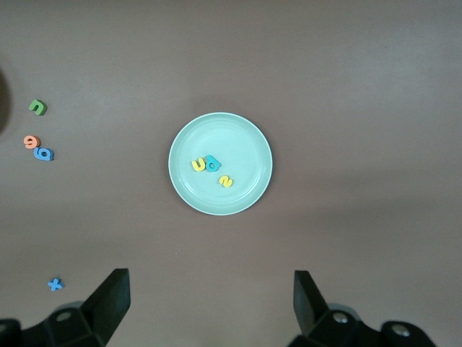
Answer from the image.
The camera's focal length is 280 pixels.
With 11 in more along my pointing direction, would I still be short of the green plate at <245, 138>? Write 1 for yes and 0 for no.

1

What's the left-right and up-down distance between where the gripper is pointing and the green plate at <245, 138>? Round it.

2 in to the right, then 3 in up

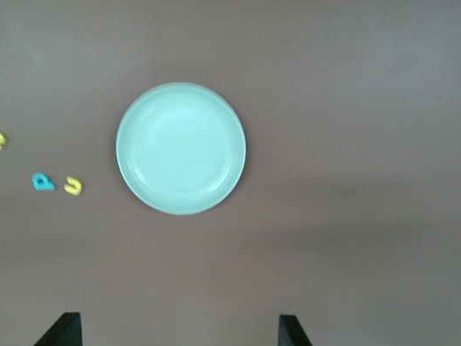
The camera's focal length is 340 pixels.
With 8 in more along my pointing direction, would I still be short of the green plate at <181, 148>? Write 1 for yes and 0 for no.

1

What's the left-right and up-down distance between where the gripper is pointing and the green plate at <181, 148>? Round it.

1 in to the left, then 4 in up

